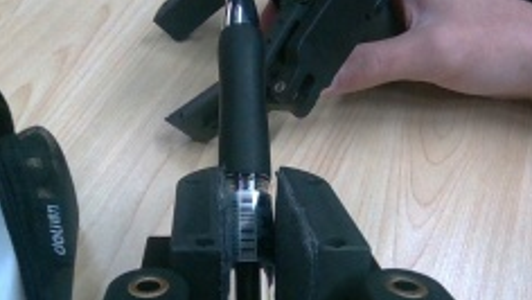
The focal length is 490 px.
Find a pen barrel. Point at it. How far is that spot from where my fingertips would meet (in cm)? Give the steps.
Where the fingertips would meet: at (244, 227), depth ≈ 11.4 cm
Pen barrel: at (244, 127), depth ≈ 11.1 cm
Forward = object depth - fingertip depth = 11.1 - 11.4 = -0.3 cm
Right of the fingertips ≈ 0.0 cm
Down from the fingertips ≈ -2.3 cm
Straight-line distance = √(forward² + right² + down²) = √((-0.3)² + 0.0² + (-2.3)²) = 2.3 cm
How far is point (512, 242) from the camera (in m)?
0.240
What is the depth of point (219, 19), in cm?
32.0
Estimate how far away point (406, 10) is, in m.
0.245
